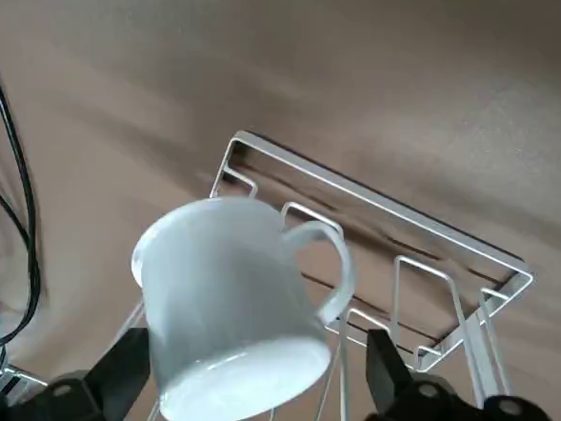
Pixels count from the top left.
need distance the handle at (x=346, y=273) to point (x=411, y=179)
(Unit: meters)
Answer: 0.102 meters
Compute the depth of the handle at (x=346, y=273) in camera coordinates. (Unit: meters)
Answer: 0.171 meters
Which one is deeper in the image, point (x=536, y=89) or point (x=69, y=191)?
Answer: Point (x=69, y=191)
Distance of point (x=201, y=117) from the lens? (Unit: meters)
Answer: 0.249 meters
